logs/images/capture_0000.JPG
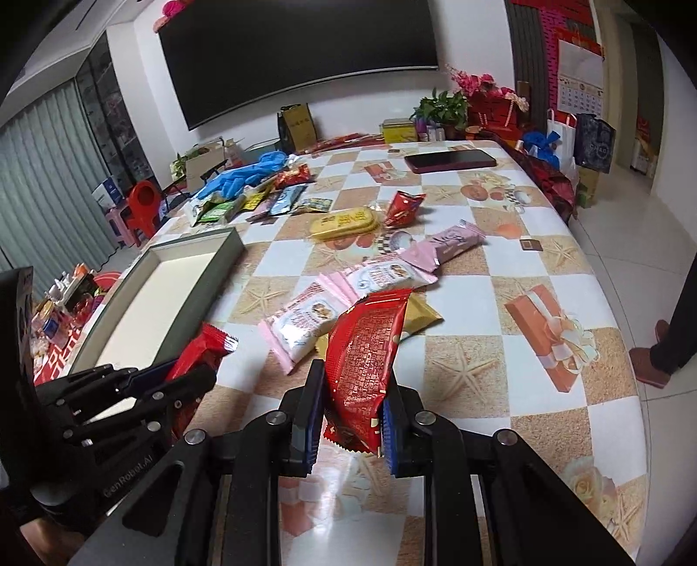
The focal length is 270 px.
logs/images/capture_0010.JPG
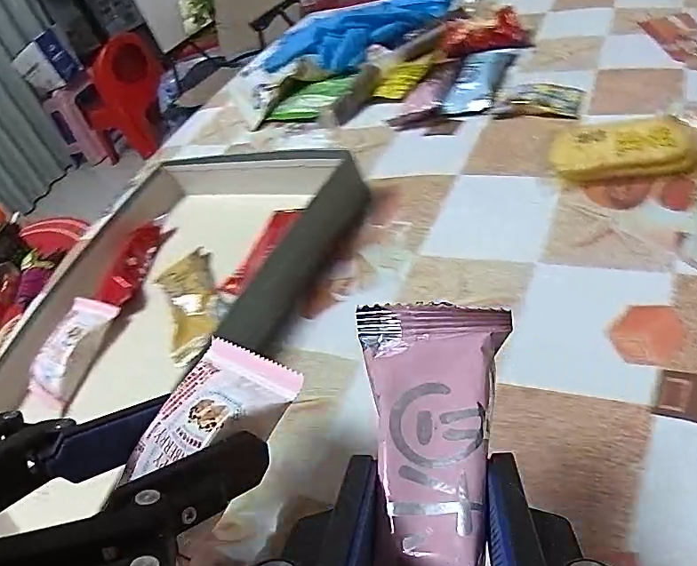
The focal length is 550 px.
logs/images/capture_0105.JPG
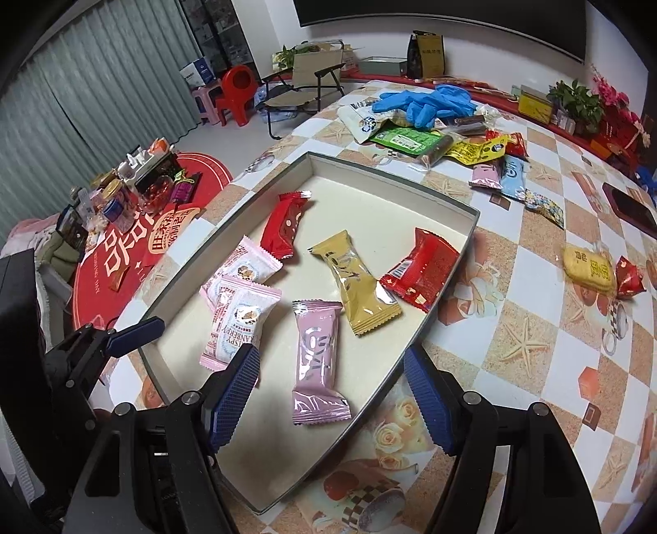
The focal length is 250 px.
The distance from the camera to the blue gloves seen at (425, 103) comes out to 302 millimetres.
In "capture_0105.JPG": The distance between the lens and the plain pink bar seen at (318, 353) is 170 millimetres.
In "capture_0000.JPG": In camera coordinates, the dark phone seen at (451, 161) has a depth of 394 millimetres.
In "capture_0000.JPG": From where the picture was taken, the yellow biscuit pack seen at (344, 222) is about 301 millimetres away.
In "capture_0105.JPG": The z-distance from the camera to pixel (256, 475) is 145 millimetres.
